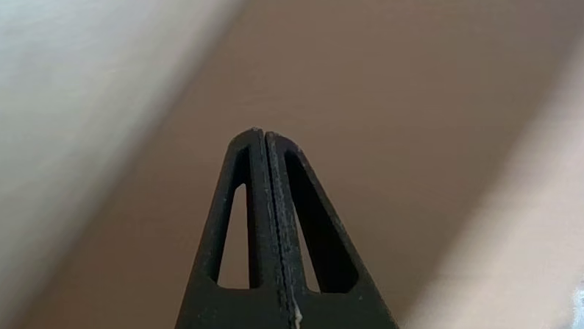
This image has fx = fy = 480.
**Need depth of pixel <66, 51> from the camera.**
approximately 7.8 inches

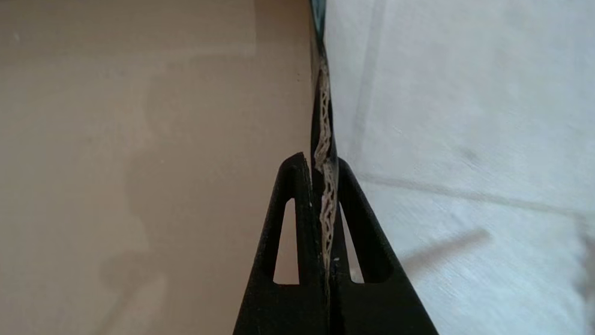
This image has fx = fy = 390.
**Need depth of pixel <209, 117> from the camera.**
approximately 9.0 inches

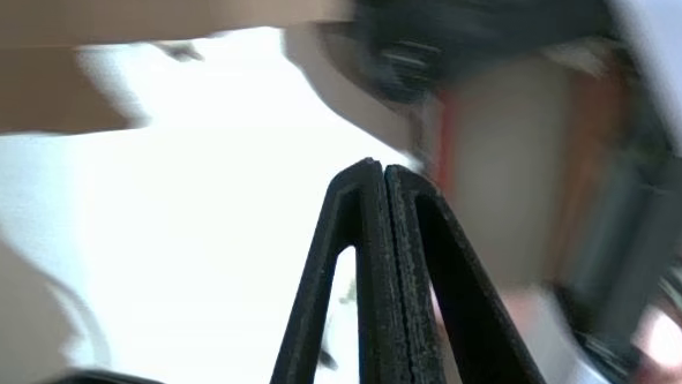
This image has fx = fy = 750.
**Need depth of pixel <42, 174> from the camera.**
approximately 30.4 inches

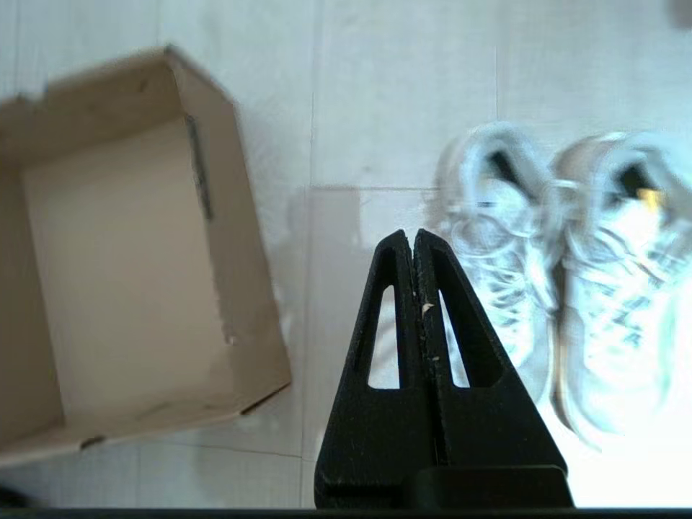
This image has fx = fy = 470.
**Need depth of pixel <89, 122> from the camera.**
approximately 21.0 inches

